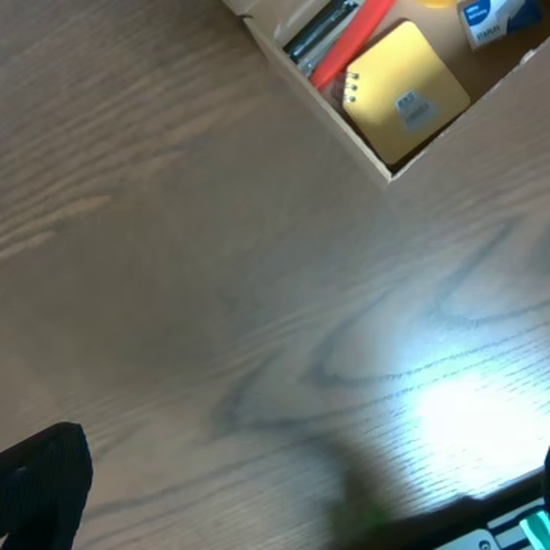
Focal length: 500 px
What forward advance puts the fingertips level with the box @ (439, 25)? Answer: ~35.2cm.
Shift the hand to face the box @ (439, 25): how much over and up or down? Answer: Right by 9.7cm; up by 7.9cm.
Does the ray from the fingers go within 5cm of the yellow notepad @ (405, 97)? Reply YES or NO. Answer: NO.
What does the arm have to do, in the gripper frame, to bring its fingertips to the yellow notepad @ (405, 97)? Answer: Right by 7.0cm; up by 2.9cm; forward by 32.5cm.
